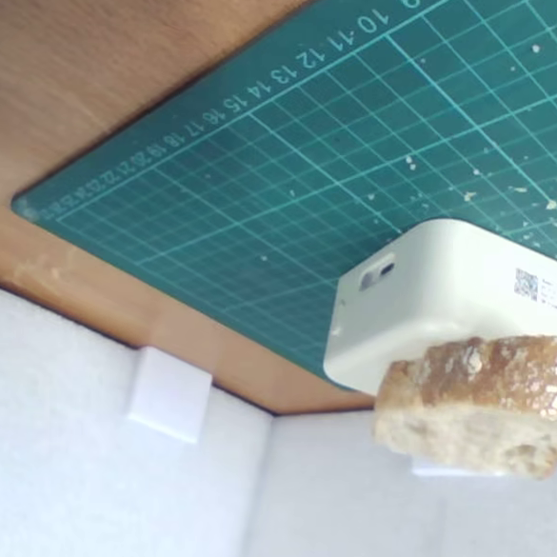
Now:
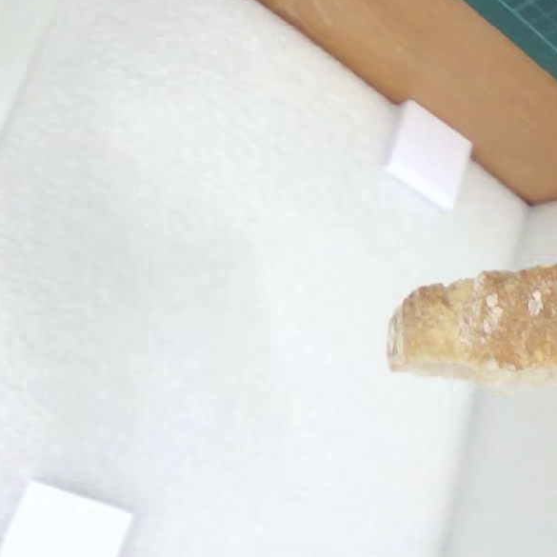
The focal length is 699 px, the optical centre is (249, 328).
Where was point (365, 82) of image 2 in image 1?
[103, 333]
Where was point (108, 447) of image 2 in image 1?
out of view
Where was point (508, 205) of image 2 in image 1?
[253, 420]
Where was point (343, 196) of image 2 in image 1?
[83, 456]
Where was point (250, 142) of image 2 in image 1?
out of view
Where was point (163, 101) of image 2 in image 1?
out of view
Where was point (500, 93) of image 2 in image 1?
[228, 349]
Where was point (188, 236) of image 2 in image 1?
out of view
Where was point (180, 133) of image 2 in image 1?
out of view
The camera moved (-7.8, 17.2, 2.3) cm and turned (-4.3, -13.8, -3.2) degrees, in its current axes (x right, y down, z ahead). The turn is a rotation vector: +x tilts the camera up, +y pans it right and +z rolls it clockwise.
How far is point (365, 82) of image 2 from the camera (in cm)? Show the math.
Match in image 1: (103, 333)
Lens distortion: small
With the camera's turn undone = (103, 333) rotated by (4.3, 13.8, 3.2) degrees = (275, 277)
Disparity in y = 277 - 82 = 195 px
Pixels from centre = 277 - 328 = -51 px
Depth = (focal length * move down - pixels from centre * move ahead) / disparity = (699 * 17.2 - (-51) * 2.3) / 195 = (12022.8 - (-117.3)) / 195 = 12140.1 / 195 = 62.3 cm
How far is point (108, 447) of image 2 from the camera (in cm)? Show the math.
Match in image 1: out of view, so can't triangulate
Estimated depth ≈ 50.5 cm
